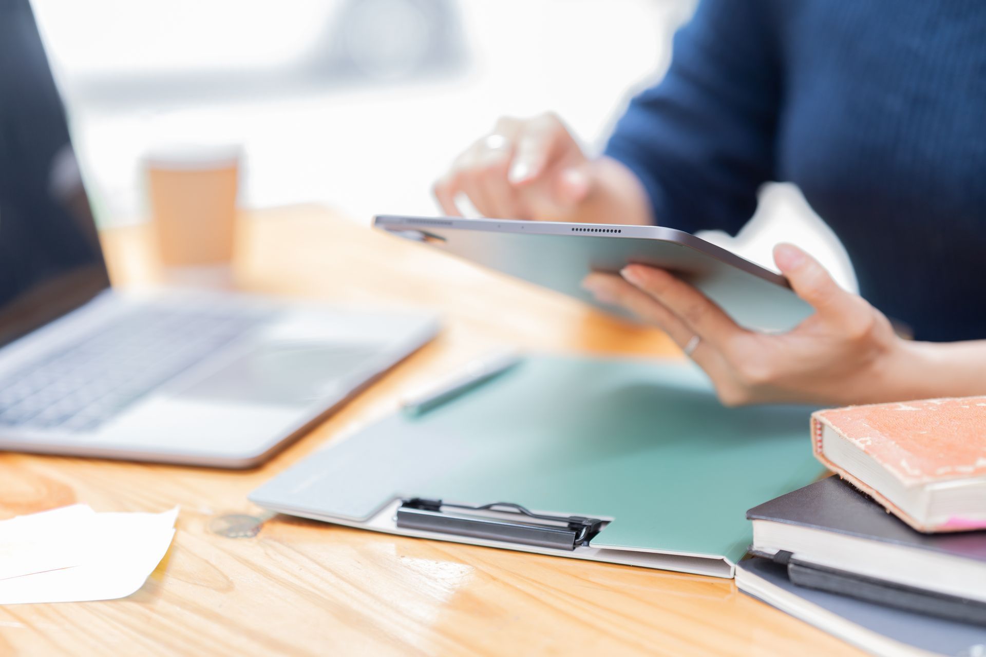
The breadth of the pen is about 1.1 cm.
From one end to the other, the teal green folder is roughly 29.7 cm.
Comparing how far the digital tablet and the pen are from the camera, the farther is the pen.
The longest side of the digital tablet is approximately 22.5 cm.
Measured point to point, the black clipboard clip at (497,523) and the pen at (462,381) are 18.8 cm apart.
